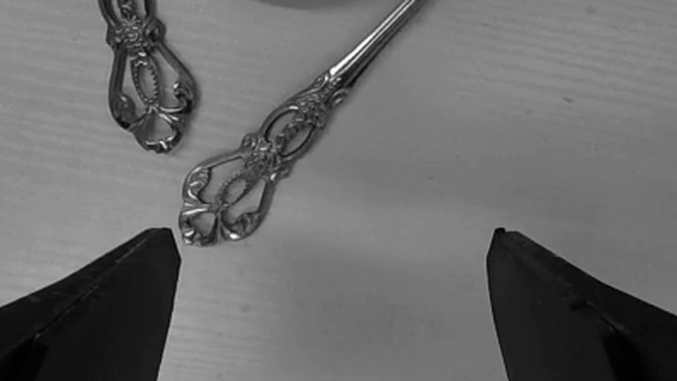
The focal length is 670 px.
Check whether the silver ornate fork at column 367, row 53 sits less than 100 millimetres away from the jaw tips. Yep
